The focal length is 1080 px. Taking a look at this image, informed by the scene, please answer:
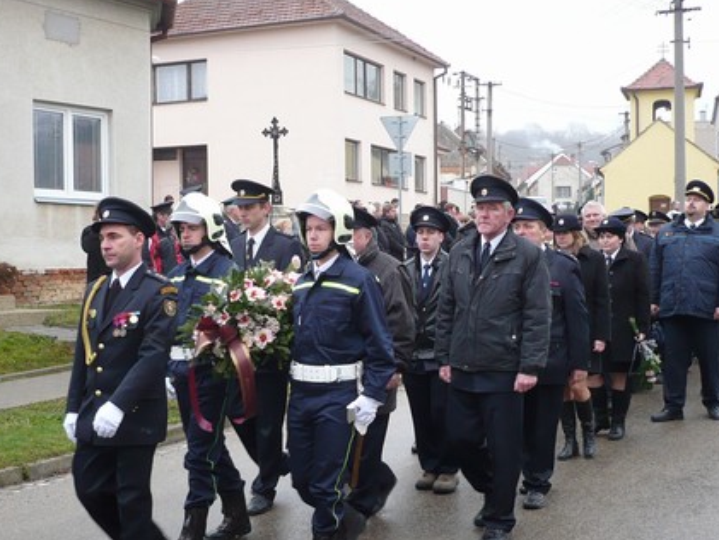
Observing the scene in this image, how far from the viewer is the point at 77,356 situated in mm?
5507

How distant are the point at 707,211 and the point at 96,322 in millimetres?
7529

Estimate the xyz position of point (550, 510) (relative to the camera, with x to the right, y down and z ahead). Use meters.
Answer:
(1.32, 1.66, 7.42)

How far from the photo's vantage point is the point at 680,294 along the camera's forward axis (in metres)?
10.8

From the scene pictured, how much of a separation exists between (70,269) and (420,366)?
39.2ft

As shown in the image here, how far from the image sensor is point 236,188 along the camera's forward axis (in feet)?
24.1

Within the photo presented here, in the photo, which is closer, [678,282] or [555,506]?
[555,506]

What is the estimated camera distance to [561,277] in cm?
801

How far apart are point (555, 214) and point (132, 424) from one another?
16.1ft

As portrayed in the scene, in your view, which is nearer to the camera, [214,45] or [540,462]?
[540,462]

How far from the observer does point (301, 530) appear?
22.8 ft

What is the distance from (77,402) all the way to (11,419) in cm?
519

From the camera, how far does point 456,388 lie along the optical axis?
6.78m

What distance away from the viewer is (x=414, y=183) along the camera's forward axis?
4437cm

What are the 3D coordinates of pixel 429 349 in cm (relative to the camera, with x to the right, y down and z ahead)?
(52, 59, 796)

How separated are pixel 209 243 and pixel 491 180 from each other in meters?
1.79

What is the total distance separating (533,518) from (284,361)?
2170 mm

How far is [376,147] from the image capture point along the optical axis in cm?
4105

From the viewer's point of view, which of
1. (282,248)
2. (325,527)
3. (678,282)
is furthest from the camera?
(678,282)

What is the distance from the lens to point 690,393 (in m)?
12.8

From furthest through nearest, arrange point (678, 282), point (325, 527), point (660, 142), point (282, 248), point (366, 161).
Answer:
point (660, 142), point (366, 161), point (678, 282), point (282, 248), point (325, 527)

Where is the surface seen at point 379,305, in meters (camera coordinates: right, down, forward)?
(0.12, 0.20, 6.09)

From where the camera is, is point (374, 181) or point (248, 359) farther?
point (374, 181)
